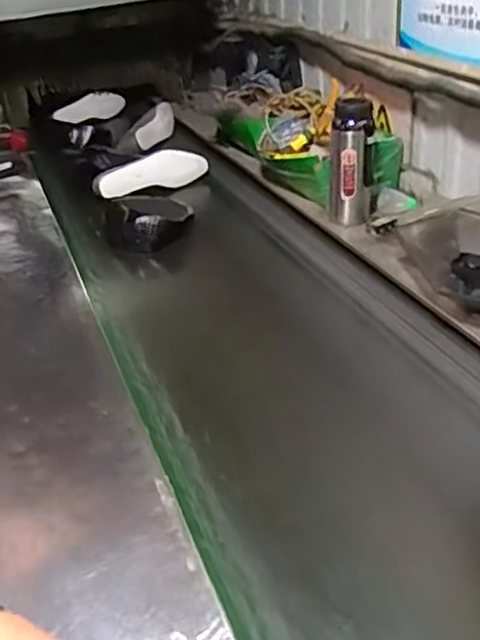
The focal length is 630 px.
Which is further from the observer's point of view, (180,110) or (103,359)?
(180,110)

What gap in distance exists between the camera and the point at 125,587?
57.6 cm

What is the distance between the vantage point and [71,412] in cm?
79.3

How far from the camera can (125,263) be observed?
123.6cm

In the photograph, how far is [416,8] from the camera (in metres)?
1.20

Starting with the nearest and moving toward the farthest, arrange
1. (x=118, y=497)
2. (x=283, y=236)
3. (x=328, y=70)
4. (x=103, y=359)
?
(x=118, y=497), (x=103, y=359), (x=283, y=236), (x=328, y=70)

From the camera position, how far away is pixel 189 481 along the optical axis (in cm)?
72.1

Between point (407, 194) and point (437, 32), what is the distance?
31.7 centimetres

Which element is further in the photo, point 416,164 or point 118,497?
point 416,164

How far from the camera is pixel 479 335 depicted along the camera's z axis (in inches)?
37.43

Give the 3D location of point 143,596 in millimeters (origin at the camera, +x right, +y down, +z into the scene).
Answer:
(-89, 252, 567)

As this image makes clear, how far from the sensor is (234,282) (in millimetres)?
1303

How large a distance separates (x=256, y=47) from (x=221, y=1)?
369mm

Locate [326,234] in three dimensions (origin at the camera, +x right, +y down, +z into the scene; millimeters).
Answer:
(180, -180, 1322)

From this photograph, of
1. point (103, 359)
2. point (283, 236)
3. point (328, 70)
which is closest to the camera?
point (103, 359)

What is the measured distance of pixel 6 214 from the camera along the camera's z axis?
4.604 ft

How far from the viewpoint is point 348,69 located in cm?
142.5

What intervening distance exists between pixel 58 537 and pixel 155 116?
1.51m

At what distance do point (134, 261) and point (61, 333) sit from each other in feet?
1.00

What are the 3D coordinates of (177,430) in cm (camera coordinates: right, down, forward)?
(-8.1, 14.2, 80.6)

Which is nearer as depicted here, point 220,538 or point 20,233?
point 220,538

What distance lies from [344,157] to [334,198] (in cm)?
10.1

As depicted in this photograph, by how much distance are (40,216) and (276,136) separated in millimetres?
581
